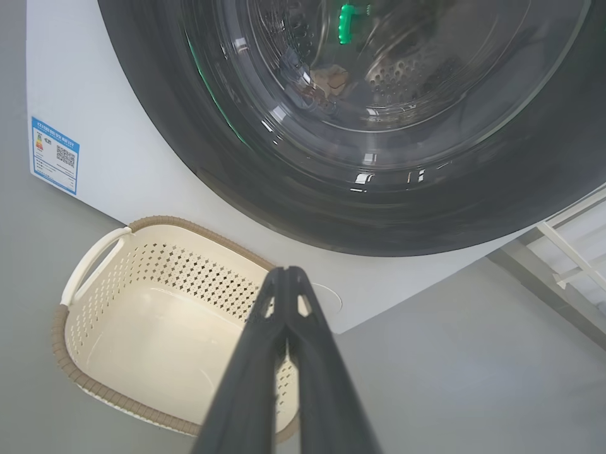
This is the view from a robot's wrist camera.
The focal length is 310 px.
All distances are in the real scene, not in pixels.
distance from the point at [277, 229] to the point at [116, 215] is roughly 26.1 cm
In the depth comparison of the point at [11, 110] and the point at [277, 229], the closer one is the point at [277, 229].
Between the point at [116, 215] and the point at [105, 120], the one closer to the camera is the point at [105, 120].
